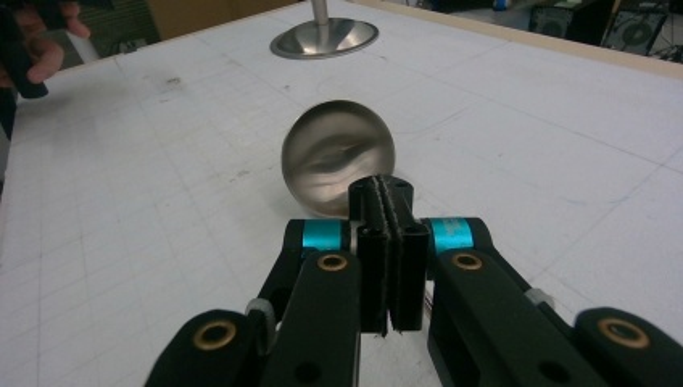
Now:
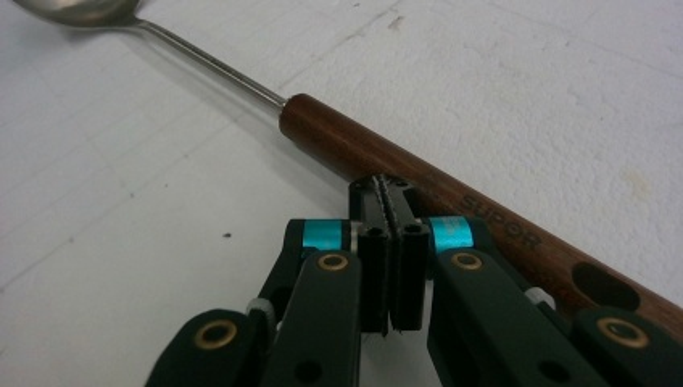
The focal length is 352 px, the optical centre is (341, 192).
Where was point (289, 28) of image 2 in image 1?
hidden
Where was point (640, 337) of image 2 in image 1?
on the gripper
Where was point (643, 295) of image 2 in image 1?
out of view
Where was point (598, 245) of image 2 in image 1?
out of view
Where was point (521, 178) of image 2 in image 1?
out of view
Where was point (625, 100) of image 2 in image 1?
out of view
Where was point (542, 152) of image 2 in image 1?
out of view
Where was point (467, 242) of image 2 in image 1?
on the gripper
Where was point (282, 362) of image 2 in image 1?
on the gripper
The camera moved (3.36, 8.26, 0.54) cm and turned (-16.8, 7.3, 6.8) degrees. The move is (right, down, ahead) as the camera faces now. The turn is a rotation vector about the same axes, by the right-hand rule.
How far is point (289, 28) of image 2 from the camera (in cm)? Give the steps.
Same point in image 1: hidden, so can't triangulate
Depth ≈ 16.7 cm
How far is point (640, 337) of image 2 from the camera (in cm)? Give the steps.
Same point in image 1: it moves with the camera, so can't triangulate
Depth ≈ 4.9 cm
